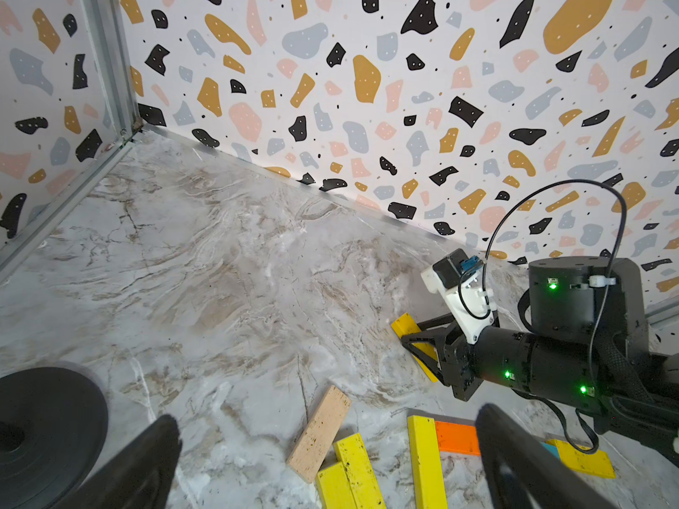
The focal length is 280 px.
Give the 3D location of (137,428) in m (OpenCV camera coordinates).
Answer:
(-0.190, 0.153, 0.249)

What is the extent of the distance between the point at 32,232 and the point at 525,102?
2.298ft

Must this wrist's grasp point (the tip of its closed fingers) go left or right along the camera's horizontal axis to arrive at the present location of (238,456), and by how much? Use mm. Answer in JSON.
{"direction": "left", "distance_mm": 92}

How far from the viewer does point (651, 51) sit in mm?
392

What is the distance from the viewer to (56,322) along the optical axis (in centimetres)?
27.0

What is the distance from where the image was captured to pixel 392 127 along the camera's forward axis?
0.475 meters

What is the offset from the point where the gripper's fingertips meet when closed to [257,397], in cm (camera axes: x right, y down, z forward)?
(-8.4, 9.4, 21.1)

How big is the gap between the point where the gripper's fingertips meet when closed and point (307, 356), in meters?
0.267

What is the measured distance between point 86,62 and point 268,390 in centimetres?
48.5

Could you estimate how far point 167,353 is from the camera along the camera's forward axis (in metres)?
0.293

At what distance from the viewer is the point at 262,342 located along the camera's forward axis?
34.0 centimetres

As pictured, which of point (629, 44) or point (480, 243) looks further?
point (480, 243)

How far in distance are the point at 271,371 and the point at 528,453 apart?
0.292m

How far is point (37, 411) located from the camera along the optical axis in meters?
0.219

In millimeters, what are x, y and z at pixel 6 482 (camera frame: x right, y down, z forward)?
(-250, 160, 188)

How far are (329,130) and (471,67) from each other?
21.4cm

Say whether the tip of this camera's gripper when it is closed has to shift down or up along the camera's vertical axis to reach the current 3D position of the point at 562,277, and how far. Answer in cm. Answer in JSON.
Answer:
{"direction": "up", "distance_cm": 3.6}

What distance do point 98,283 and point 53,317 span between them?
0.050 metres

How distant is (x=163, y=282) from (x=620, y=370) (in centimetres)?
44.0

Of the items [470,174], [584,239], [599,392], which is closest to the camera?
[599,392]

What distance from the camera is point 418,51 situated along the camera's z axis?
1.321 ft

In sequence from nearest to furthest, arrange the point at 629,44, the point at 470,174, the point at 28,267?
the point at 28,267
the point at 629,44
the point at 470,174

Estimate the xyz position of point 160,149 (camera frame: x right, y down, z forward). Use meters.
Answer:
(-0.295, -0.161, 0.453)

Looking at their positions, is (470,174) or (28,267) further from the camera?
(470,174)

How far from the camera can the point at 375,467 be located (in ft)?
1.021

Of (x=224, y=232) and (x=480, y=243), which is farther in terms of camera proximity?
(x=480, y=243)

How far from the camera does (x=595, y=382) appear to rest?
23.9cm
